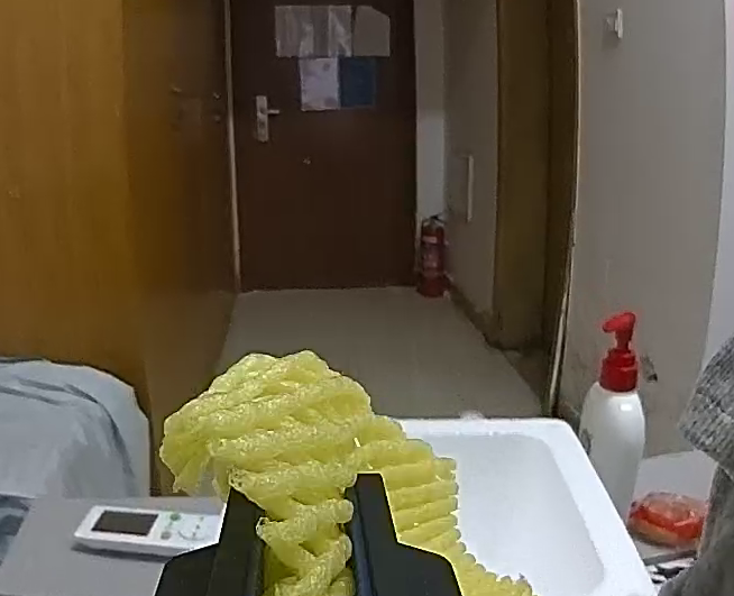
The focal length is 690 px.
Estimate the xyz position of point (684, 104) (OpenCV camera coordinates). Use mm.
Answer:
(776, -467, 1511)

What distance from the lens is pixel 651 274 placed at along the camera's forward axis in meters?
1.741

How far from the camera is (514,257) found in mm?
3004

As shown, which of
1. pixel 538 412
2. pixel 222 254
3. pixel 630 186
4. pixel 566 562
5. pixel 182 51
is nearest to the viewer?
pixel 566 562

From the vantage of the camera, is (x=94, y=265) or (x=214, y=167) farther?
(x=214, y=167)

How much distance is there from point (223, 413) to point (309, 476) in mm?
17

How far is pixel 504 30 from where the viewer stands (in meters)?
2.734

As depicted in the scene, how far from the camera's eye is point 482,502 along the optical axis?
384mm

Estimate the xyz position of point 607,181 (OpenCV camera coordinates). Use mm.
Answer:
(724, -349, 1966)

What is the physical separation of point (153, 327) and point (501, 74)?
190.9 centimetres

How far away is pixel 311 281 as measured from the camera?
4.074 meters

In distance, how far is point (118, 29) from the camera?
4.134ft

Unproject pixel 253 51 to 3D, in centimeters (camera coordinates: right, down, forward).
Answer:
(-62.3, -139.8, 369.4)

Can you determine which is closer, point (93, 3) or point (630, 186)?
point (93, 3)

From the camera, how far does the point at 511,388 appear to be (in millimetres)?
2699

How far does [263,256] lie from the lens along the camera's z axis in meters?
4.003

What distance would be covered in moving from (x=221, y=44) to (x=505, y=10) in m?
1.523

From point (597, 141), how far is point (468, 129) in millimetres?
1465

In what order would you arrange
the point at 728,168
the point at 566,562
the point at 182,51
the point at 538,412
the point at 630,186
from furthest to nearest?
1. the point at 538,412
2. the point at 182,51
3. the point at 630,186
4. the point at 728,168
5. the point at 566,562

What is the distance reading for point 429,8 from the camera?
3.738 meters

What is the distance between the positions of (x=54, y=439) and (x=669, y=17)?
1.683 metres

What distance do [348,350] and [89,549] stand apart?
2606mm

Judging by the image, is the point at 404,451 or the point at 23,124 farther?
the point at 23,124
